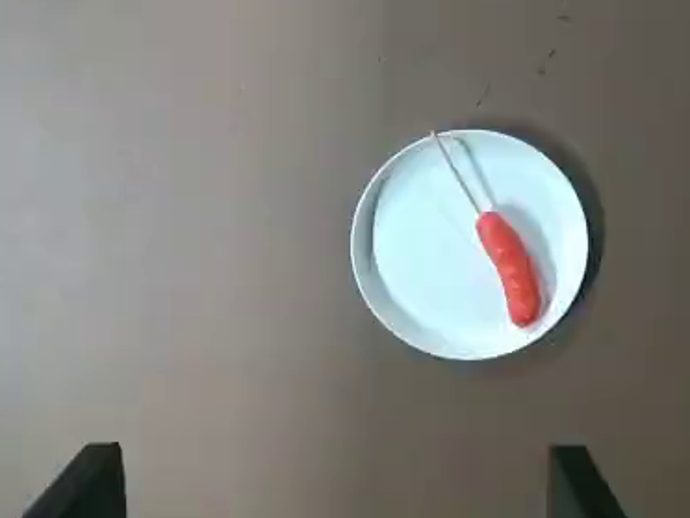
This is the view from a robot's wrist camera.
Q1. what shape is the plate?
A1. It's round.

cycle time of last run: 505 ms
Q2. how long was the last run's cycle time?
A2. 505 ms

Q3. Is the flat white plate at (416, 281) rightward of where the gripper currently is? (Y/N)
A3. Y

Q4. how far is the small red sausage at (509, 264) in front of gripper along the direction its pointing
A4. 390 mm ahead.

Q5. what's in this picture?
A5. A red sausage-like item on a stick sits on a round white plate on a plain brownish-grey surface, with two dark gripper tips at the bottom edge.

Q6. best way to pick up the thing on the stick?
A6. Close the gripper gently across its thick middle so it doesn't get squashed.

